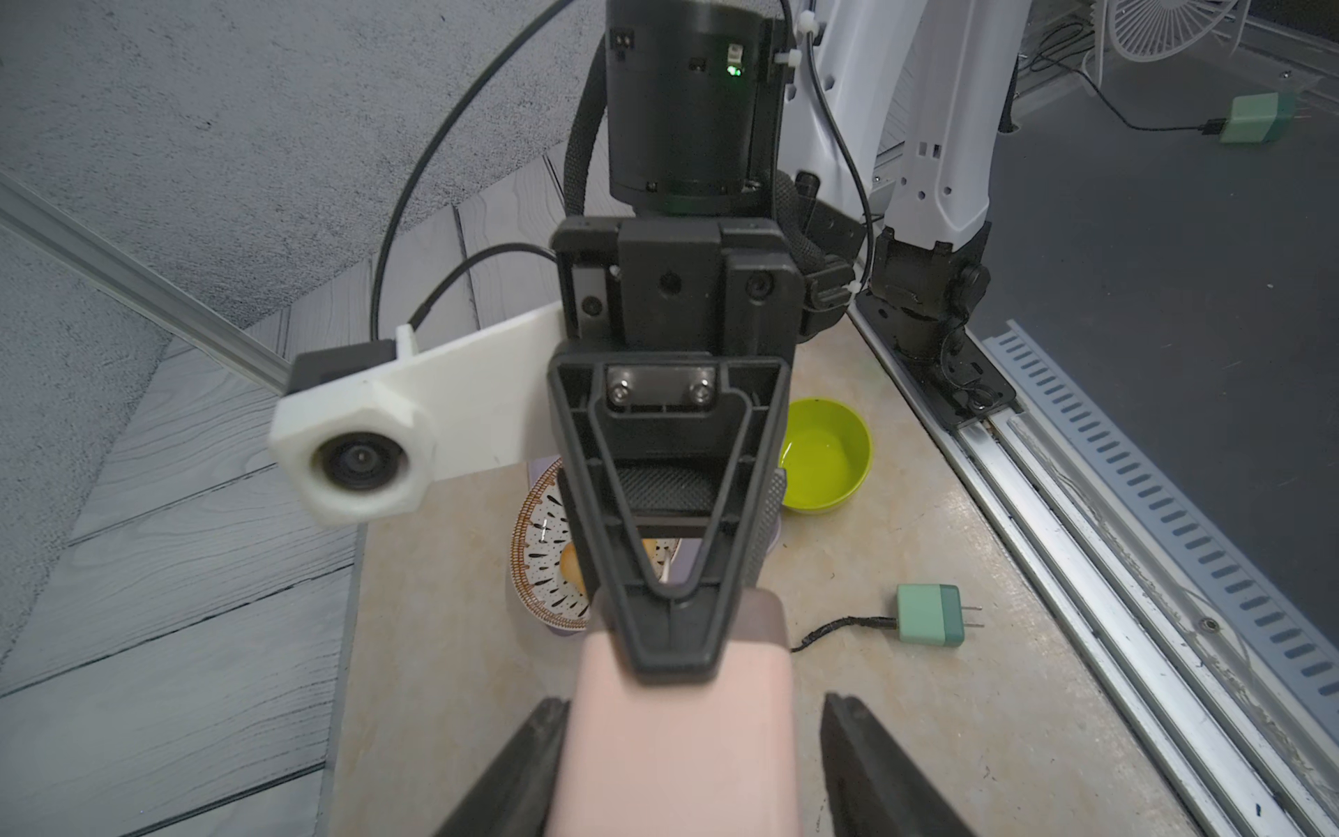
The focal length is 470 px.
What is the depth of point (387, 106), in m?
0.484
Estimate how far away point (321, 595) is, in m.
0.560
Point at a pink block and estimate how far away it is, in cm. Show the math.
Pixel: (674, 768)
Edges: (571, 713), (793, 713)
Apparent span = 793 - 571 = 222 px
Actual span: about 3.8 cm
Depth = focal length * actual span / apparent span = 470 * 3.8 / 222 = 8.0 cm
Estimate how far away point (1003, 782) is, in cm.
32.5
